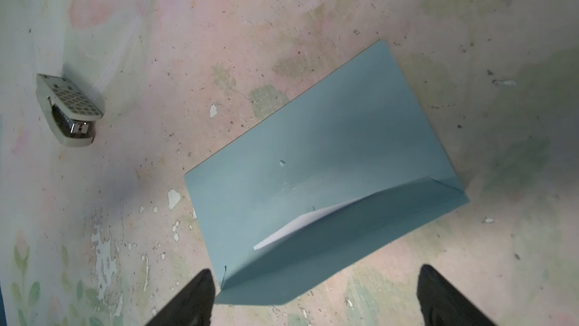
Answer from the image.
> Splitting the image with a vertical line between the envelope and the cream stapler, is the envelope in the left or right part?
Right.
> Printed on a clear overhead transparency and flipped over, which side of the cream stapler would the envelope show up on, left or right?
Left.
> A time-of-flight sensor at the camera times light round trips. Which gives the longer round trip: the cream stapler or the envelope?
The cream stapler.
